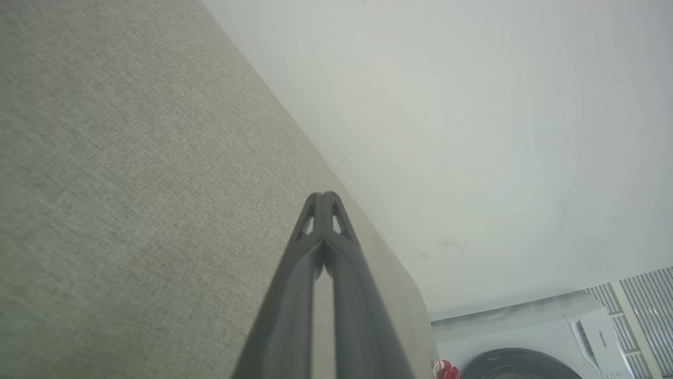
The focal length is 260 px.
Input: Estimate depth: the spot at [297, 39].
Output: around 21.0 inches
Input: Locate the white front-loading washing machine and estimate the distance from the camera (inches).
Output: [526, 342], 39.1 inches
